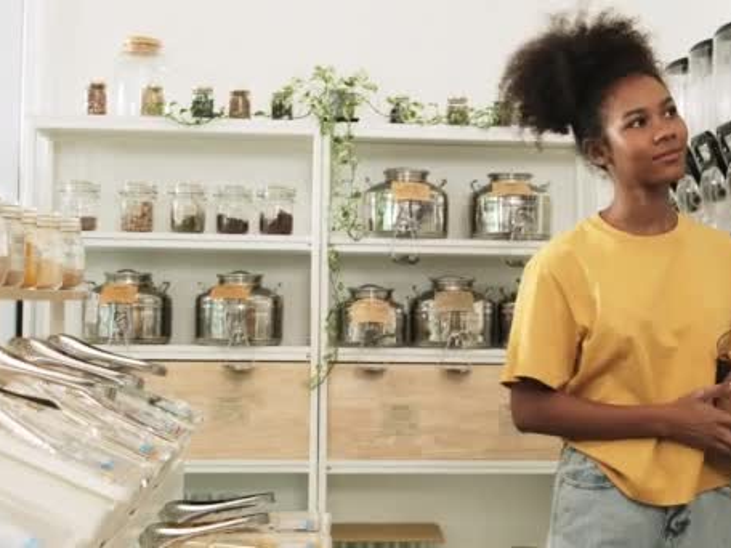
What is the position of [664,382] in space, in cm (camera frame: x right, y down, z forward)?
(43, 15, 161)

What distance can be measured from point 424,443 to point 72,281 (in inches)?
50.5

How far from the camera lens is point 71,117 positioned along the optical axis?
3.47 meters

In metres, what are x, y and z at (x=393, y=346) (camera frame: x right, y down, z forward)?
(0.09, 0.22, 3.45)

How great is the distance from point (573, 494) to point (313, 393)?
184 cm

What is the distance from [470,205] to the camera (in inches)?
142

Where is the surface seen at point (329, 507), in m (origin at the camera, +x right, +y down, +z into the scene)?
(-0.12, 0.77, 3.77)

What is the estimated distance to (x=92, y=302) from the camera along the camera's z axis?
11.3ft

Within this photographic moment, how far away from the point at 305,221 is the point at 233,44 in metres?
0.65

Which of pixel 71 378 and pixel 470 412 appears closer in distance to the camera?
pixel 71 378

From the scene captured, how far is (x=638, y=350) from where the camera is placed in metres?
1.60

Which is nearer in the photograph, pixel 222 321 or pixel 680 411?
pixel 680 411

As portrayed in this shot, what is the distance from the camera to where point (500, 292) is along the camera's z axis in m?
3.75

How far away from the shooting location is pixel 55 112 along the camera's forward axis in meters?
3.83

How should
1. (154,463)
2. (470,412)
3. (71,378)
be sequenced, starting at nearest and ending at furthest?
(154,463) → (71,378) → (470,412)

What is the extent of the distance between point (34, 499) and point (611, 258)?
0.91m

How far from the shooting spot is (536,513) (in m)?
3.84

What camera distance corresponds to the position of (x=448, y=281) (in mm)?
3450

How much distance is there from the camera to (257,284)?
3540 millimetres

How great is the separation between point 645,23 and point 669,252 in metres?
2.26

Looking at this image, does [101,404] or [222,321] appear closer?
[101,404]

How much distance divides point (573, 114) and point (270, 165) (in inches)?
81.3

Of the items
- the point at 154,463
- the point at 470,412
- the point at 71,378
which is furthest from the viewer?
the point at 470,412
